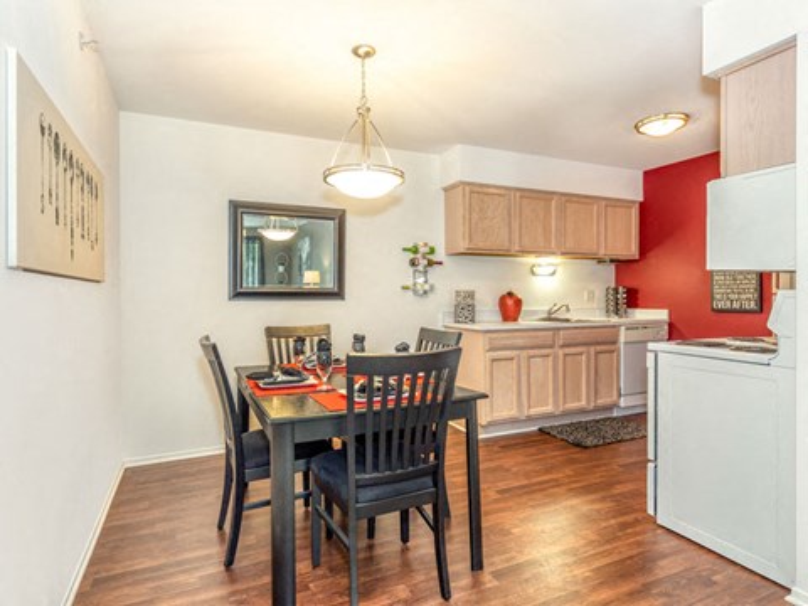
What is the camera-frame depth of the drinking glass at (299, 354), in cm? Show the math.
Edges: (299, 336), (299, 368)
Actual span parallel to the image plane ≈ 19.2 cm
Span in pixels = 368 − 336 = 32 px
Focal length ≈ 480 px
Depth = focal length × actual span / span in pixels = 480 × 19.2 / 32 = 288.0 cm
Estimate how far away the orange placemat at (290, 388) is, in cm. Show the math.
Edges: (248, 388), (332, 387)
Actual span parallel to the image plane ≈ 38.3 cm
Span in pixels = √((332 − 248)² + (388 − 387)²) = 84 px
Depth = focal length × actual span / span in pixels = 480 × 38.3 / 84 = 218.9 cm
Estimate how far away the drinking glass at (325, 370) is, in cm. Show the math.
Edges: (324, 350), (324, 390)
Actual span parallel to the image plane ≈ 19.4 cm
Span in pixels = 390 − 350 = 40 px
Depth = focal length × actual span / span in pixels = 480 × 19.4 / 40 = 232.8 cm
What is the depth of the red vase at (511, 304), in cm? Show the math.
Edges: (510, 290), (510, 322)
Actual span parallel to the image plane ≈ 30.6 cm
Span in pixels = 322 − 290 = 32 px
Depth = focal length × actual span / span in pixels = 480 × 30.6 / 32 = 459.0 cm
